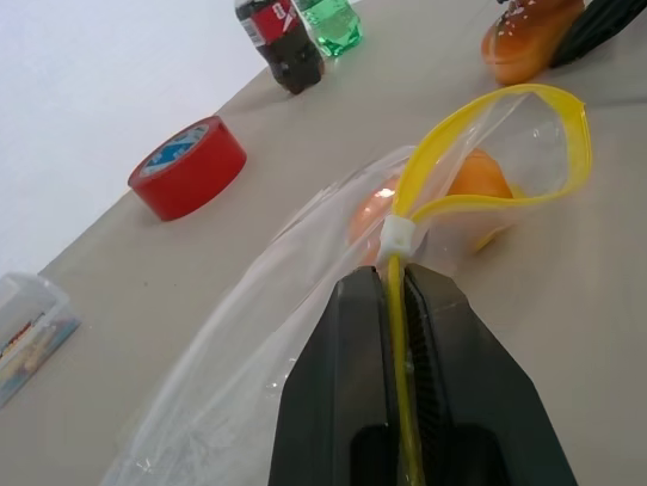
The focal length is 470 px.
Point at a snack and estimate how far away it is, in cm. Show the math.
Location: (518, 45)
Opposite edges: (504, 14), (556, 47)
Apparent size = √((556 - 504)² + (47 - 14)²) = 62 px
Physical size ≈ 3.8 cm
Distance = focal length × physical size / apparent size = 470 × 3.8 / 62 = 28.8 cm
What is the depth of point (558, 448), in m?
0.06
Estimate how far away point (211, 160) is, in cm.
42.6
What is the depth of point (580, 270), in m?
0.17
